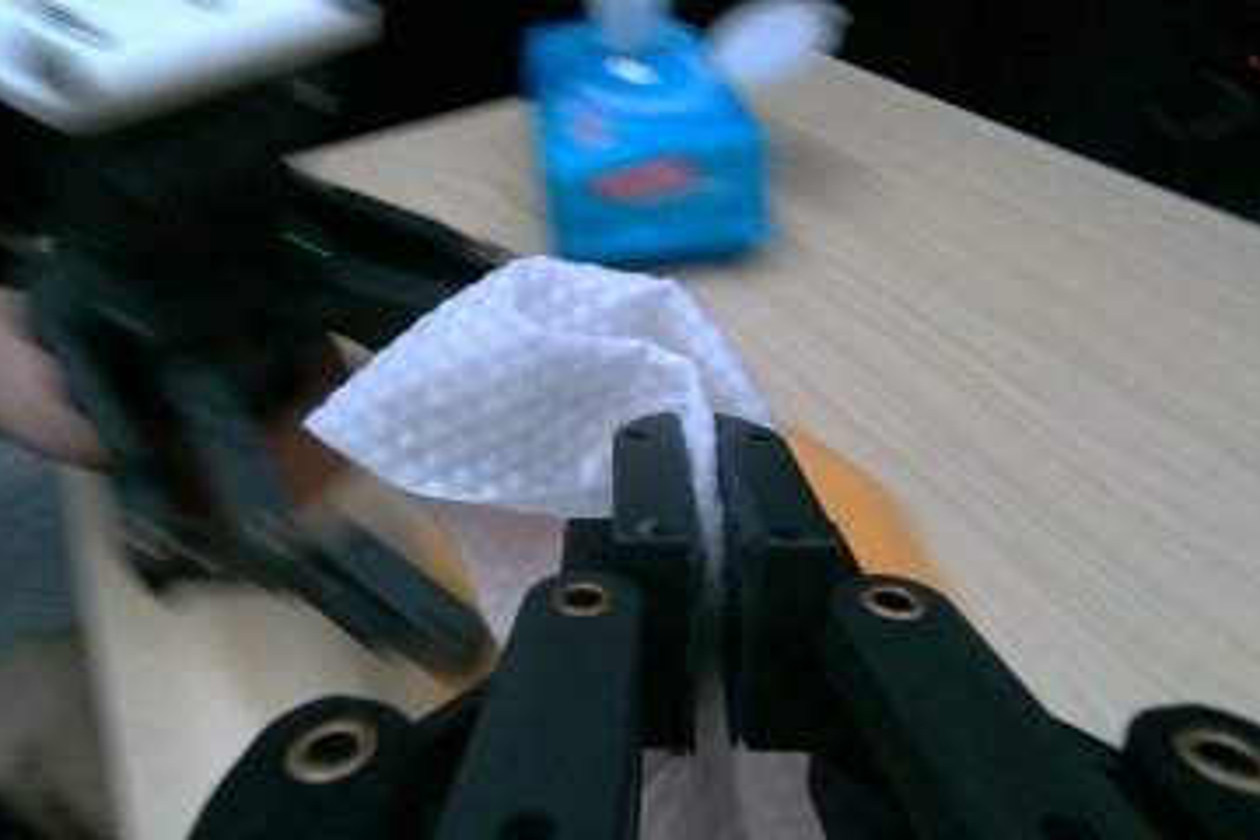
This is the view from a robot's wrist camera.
The blue wipe packet at 649,131 and the white textured wipe at 572,348: which is further from the camera?
A: the blue wipe packet B: the white textured wipe
A
I'm curious how wide the blue wipe packet at 649,131 is.
A: 10.9 cm B: 16.2 cm C: 7.4 cm D: 24.0 cm
A
